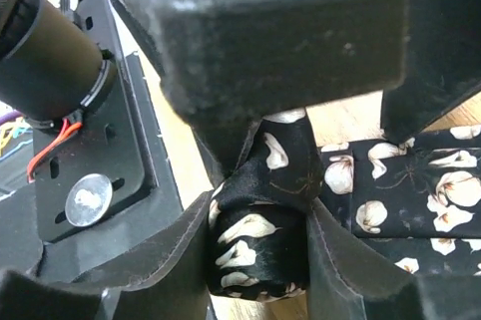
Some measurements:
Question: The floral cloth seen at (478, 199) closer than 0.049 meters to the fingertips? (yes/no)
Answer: no

